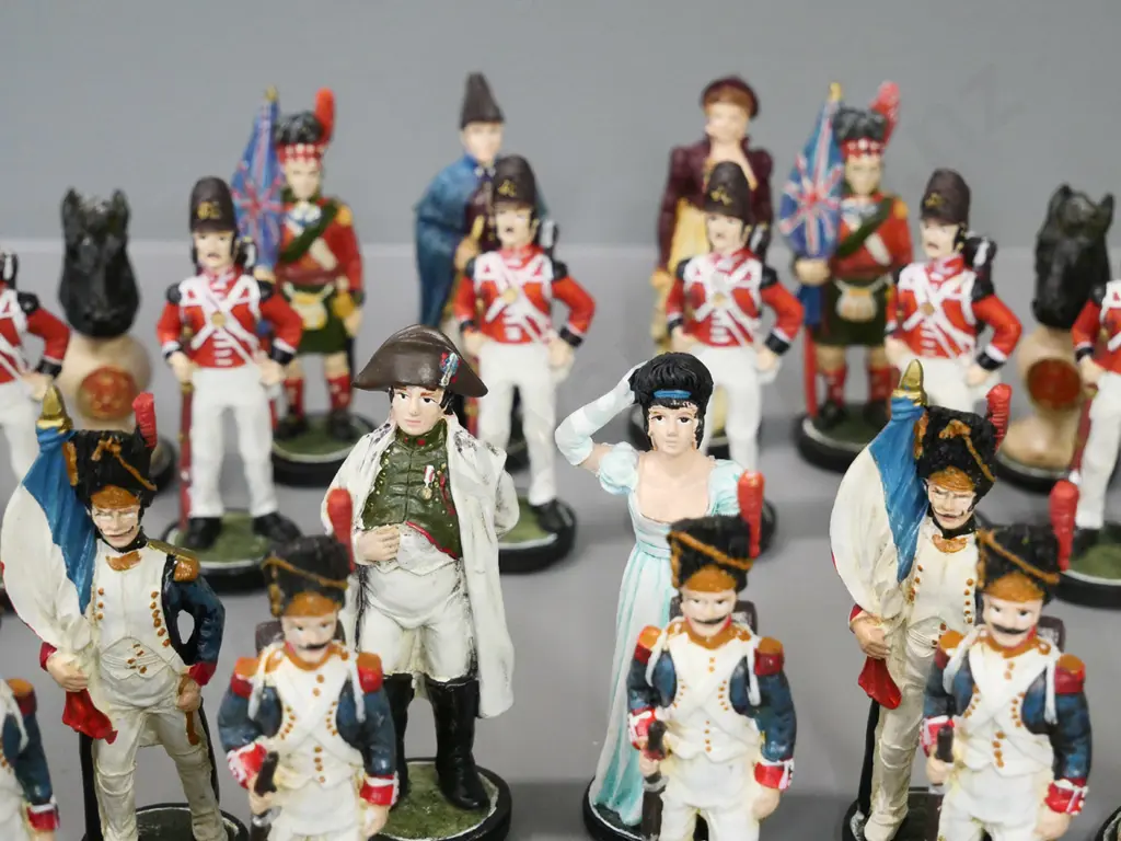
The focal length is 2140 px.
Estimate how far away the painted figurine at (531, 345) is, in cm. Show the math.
Edge pixels: (502, 156), (557, 534)
Actual size ≈ 8.6 cm
Size in pixels = √((557 - 502)² + (534 - 156)²) = 382 px
Depth = focal length · actual size / size in pixels = 2140 · 8.6 / 382 = 48.2 cm
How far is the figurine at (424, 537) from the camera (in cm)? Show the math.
Edge pixels: (406, 327), (406, 794)
Actual size ≈ 7.2 cm
Size in pixels = 794 - 327 = 467 px
Depth = focal length · actual size / size in pixels = 2140 · 7.2 / 467 = 33.0 cm
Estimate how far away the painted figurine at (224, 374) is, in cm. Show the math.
Edge pixels: (210, 175), (210, 546)
Actual size ≈ 7.2 cm
Size in pixels = 546 - 175 = 371 px
Depth = focal length · actual size / size in pixels = 2140 · 7.2 / 371 = 41.5 cm
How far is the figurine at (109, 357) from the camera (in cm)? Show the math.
Edge pixels: (105, 198), (160, 490)
Actual size ≈ 7.3 cm
Size in pixels = √((160 - 105)² + (490 - 198)²) = 297 px
Depth = focal length · actual size / size in pixels = 2140 · 7.3 / 297 = 52.6 cm
